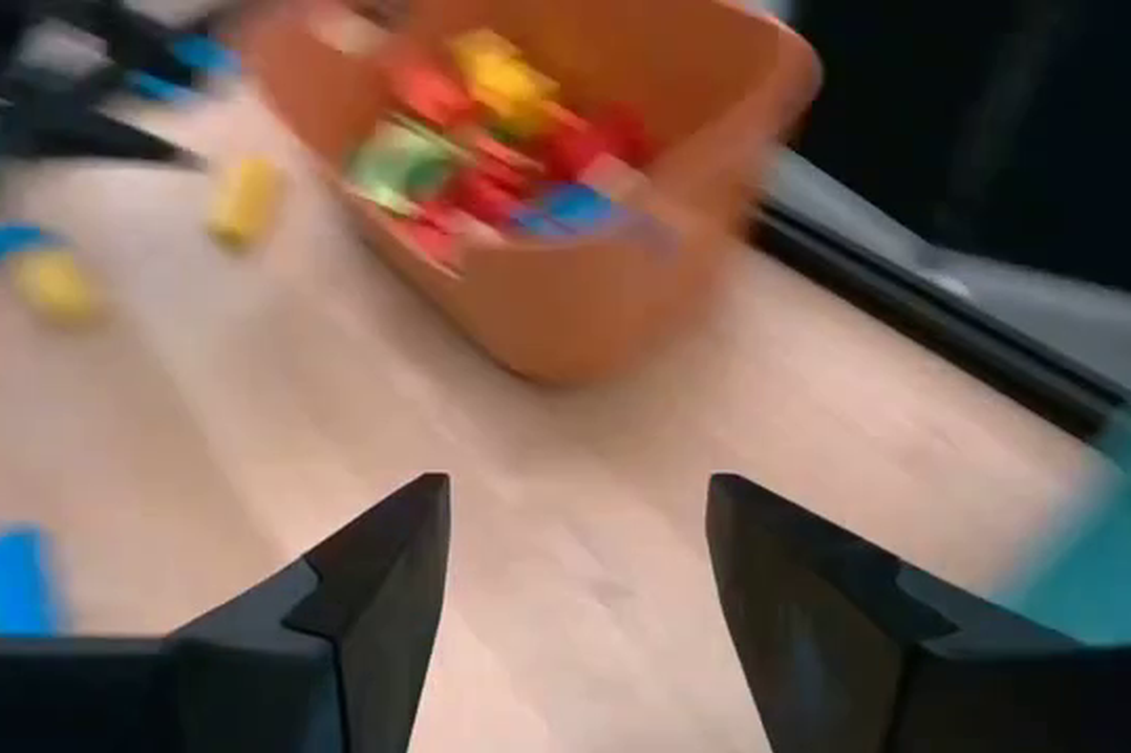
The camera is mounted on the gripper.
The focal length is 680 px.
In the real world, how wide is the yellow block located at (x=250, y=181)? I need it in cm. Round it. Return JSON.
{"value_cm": 4}
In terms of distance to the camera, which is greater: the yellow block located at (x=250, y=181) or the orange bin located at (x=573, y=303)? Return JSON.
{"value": "yellow block"}
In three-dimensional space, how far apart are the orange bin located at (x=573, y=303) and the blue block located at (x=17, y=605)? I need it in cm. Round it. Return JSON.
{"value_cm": 28}
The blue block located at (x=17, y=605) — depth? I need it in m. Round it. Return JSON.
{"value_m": 0.30}
